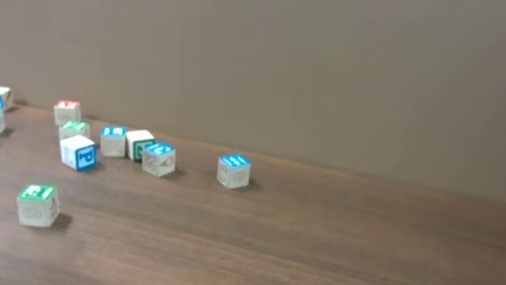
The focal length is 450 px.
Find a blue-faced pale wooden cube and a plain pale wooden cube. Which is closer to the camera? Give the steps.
Blue-faced pale wooden cube: at (76, 148), depth ≈ 54.0 cm
Plain pale wooden cube: at (39, 196), depth ≈ 42.9 cm
Compare the depths: 42.9 < 54.0
Closer to the camera: plain pale wooden cube
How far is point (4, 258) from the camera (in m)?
0.388
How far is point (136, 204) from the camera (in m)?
0.493
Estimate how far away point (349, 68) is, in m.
0.575
